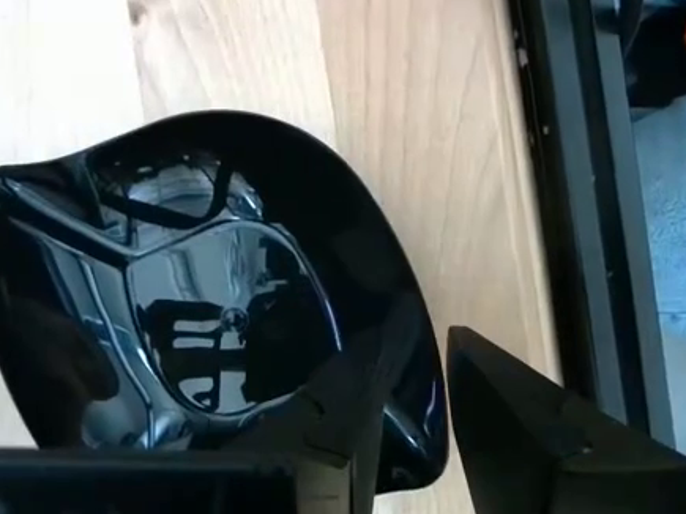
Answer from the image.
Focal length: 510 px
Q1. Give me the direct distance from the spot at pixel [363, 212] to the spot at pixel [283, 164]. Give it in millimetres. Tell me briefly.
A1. They're about 20 millimeters apart.

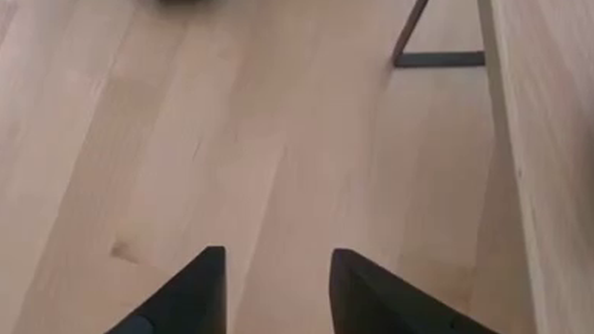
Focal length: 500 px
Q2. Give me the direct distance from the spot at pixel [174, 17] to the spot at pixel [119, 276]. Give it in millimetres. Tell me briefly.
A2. They're about 202 millimeters apart.

